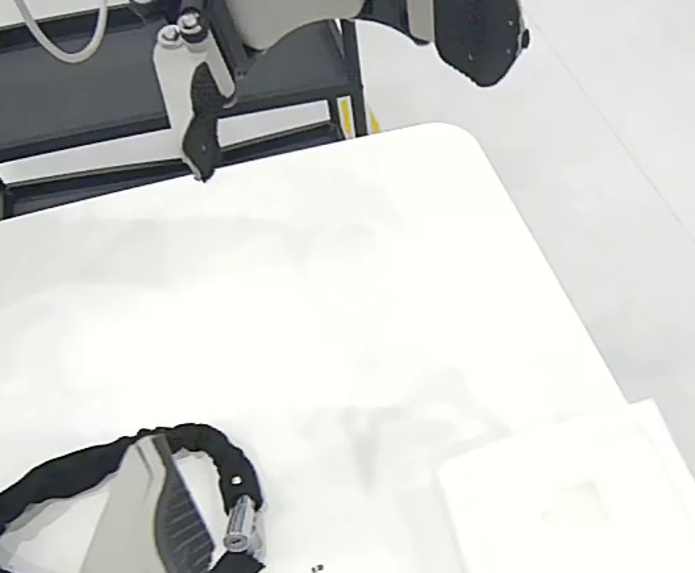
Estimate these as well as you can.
camera range to pixel column 221, row 9 (meters): 0.3
pixel column 641, row 186 depth beyond pixel column 383, row 561 (meters): 1.1
closer to camera (pixel column 690, row 199 vs pixel column 685, row 55): pixel column 690, row 199
depth reading for pixel column 668, row 308 (meters): 1.3
